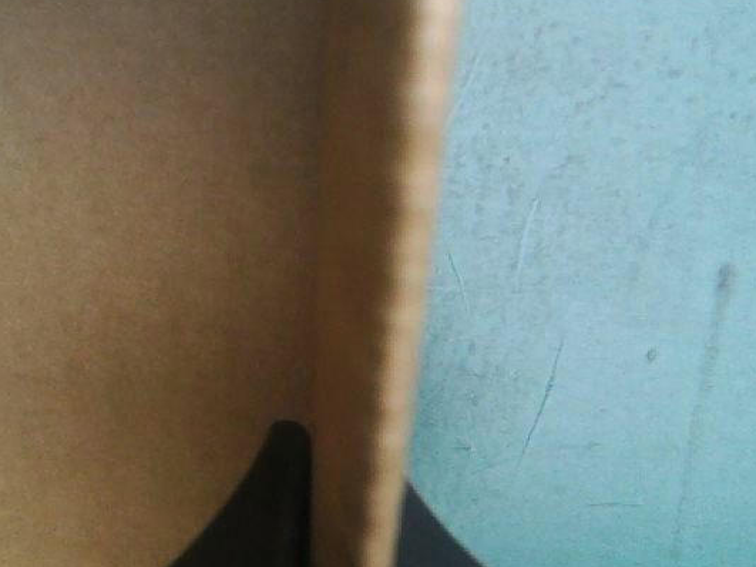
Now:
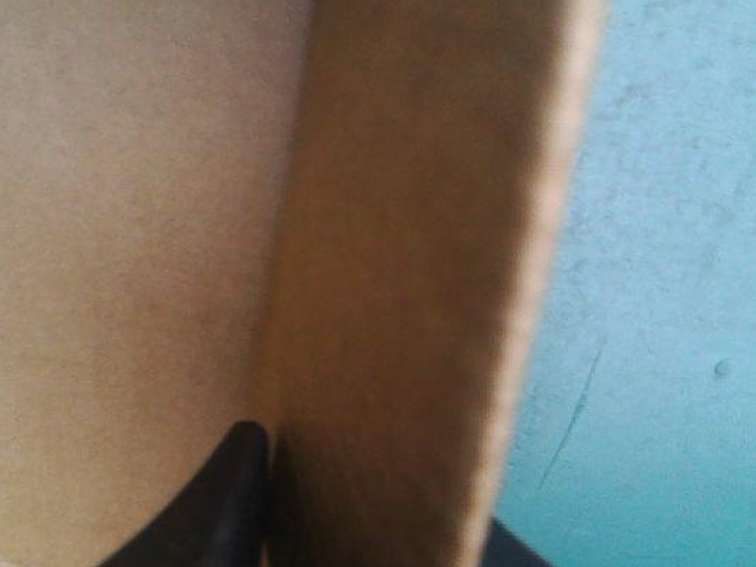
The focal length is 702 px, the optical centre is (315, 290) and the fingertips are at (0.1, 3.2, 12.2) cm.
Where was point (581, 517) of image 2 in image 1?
[556, 473]
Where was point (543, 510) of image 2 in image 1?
[527, 468]
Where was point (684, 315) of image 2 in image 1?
[620, 315]
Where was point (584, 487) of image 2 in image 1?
[557, 448]
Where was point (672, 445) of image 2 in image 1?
[620, 414]
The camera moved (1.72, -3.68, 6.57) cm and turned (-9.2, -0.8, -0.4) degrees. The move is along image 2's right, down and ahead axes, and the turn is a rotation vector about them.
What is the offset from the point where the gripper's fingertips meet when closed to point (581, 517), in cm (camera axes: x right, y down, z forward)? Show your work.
Same point in image 1: (556, 473)
Lens distortion: small
With the camera's turn undone = (556, 473) rotated by (9.2, 0.8, 0.4) degrees = (559, 359)
Parallax in y = 359 − 517 = -158 px
Pixels from centre = 359 − 290 = 69 px
Depth = (focal length × move down − pixels from centre × move ahead) / parallax = (702 × (-3.68) − 69 × 6.57) / (-158) = (-2583.36 − 453.33) / (-158) = -3036.69 / (-158) = 19.2 cm
Right of the camera = (x − centre x) × depth / focal length = (581 − 315) × 19.2 / 702 = 7.3 cm
Down from the camera = (y − centre y) × depth / focal length = (517 − 290) × 19.2 / 702 = 6.2 cm
From the fingertips = (right, down, depth) − fingertips = (7.3, 6.2, 19.2) − (0.1, 3.2, 12.2) = (7.2, 3.0, 7.0) cm
Between the fingers? no
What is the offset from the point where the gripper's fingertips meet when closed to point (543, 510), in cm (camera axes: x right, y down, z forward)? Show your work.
Same point in image 1: (527, 468)
Lens distortion: small
With the camera's turn undone = (527, 468) rotated by (9.2, 0.8, 0.4) degrees = (531, 354)
Parallax in y = 354 − 510 = -156 px
Pixels from centre = 354 − 290 = 64 px
Depth = (focal length × move down − pixels from centre × move ahead) / parallax = (702 × (-3.68) − 64 × 6.57) / (-156) = (-2583.36 − 420.48) / (-156) = -3003.84 / (-156) = 19.3 cm
Right of the camera = (x − centre x) × depth / focal length = (543 − 315) × 19.3 / 702 = 6.3 cm
Down from the camera = (y − centre y) × depth / focal length = (510 − 290) × 19.3 / 702 = 6.0 cm
From the fingertips = (right, down, depth) − fingertips = (6.3, 6.0, 19.3) − (0.1, 3.2, 12.2) = (6.2, 2.8, 7.1) cm
Between the fingers? no
